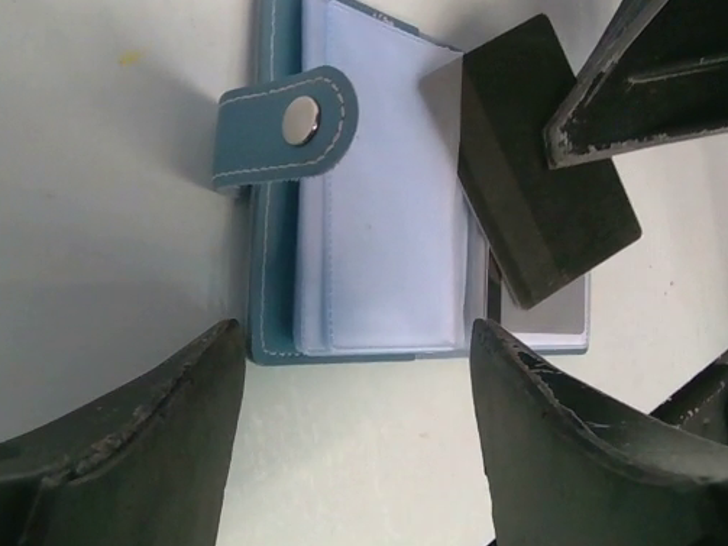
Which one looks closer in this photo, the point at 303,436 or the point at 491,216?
the point at 303,436

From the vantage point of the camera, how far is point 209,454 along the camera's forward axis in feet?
0.376

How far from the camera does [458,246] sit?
195mm

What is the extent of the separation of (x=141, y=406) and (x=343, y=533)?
0.103 meters

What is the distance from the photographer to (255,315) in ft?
0.502

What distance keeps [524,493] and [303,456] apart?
0.082m

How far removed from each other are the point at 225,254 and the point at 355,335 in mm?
41

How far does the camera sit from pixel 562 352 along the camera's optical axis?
0.803ft

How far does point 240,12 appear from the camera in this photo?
0.515 ft

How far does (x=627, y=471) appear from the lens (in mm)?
63

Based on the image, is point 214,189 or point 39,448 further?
point 214,189

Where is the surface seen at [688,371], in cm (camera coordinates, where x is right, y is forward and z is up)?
(17.4, 33.3, -5.3)

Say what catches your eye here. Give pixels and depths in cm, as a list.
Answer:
- open card holder (381, 251): 17.4 cm

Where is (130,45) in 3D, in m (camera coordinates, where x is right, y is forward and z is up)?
(-0.053, 0.138, 0.051)

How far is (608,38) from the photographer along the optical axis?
0.206 meters

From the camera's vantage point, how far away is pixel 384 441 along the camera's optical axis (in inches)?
7.38

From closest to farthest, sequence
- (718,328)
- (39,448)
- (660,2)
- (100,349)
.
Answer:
(39,448), (100,349), (660,2), (718,328)

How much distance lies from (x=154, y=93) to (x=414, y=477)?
134 mm
